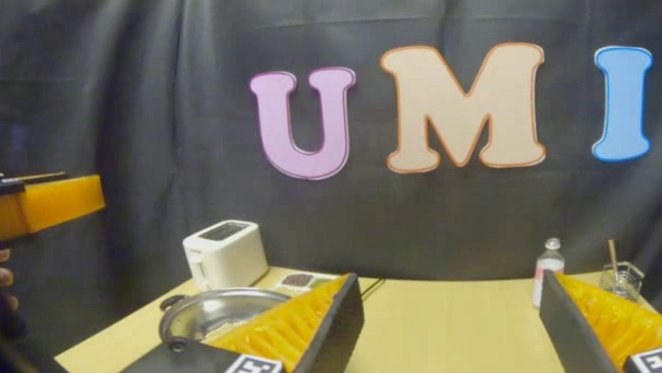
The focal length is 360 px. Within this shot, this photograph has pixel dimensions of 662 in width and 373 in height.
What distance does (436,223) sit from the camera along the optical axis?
81.2 centimetres

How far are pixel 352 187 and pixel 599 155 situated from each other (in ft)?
2.006

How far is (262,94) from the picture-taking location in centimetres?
87.3

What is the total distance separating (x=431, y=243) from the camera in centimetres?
82.9

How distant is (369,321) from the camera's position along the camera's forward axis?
0.712 metres

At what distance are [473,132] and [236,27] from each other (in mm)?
699

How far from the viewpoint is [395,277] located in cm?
88.8

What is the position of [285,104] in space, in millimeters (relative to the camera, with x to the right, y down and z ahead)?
(-123, -229, 871)

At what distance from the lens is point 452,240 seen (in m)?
0.809

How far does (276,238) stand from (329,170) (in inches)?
10.99

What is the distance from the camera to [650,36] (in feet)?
1.664

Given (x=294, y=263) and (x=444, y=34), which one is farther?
(x=294, y=263)

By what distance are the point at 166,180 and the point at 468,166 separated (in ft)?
2.822

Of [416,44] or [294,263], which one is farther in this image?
[294,263]

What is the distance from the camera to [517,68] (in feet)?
2.144

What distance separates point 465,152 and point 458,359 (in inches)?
19.95

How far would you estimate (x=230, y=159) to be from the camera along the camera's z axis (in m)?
0.942

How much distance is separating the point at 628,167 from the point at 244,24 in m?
1.085

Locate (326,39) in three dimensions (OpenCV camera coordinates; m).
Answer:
(-0.032, -0.411, 0.819)

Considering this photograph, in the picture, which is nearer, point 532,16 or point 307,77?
point 532,16

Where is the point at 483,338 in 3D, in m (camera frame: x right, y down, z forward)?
(0.264, 0.350, 0.580)
